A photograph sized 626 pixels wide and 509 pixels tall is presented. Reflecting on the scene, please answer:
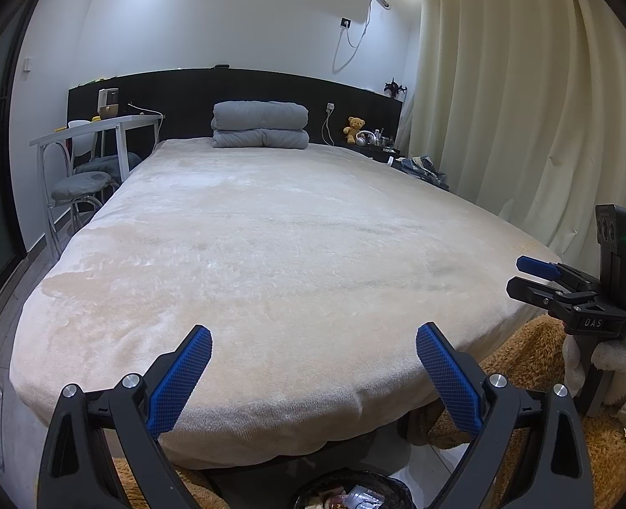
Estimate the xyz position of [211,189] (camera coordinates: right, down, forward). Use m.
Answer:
(-0.272, -0.176, 0.639)

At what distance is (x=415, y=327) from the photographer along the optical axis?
0.317 meters

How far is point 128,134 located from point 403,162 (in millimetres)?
2168

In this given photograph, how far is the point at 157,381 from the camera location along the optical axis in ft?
0.210

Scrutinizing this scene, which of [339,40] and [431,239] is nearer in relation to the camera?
[431,239]

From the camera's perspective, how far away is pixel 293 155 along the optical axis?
1300 mm

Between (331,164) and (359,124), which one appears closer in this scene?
(331,164)

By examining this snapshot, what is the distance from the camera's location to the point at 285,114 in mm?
1460

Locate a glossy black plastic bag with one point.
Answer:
(381, 485)

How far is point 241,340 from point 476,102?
6.481 ft

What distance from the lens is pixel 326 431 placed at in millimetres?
251

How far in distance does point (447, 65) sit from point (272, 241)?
7.019ft

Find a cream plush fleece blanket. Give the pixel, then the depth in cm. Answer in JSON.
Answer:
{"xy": [273, 245], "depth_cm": 42.4}

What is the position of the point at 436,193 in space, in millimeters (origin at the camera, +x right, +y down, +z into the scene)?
(574, -285, 1075)

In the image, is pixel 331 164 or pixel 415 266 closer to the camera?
pixel 415 266

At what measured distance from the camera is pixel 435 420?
0.427 m

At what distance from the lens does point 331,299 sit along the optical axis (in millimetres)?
336

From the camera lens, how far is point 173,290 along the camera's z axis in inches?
11.39

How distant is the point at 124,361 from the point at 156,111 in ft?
6.499

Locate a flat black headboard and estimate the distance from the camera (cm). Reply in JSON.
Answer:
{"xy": [190, 87], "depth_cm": 146.4}
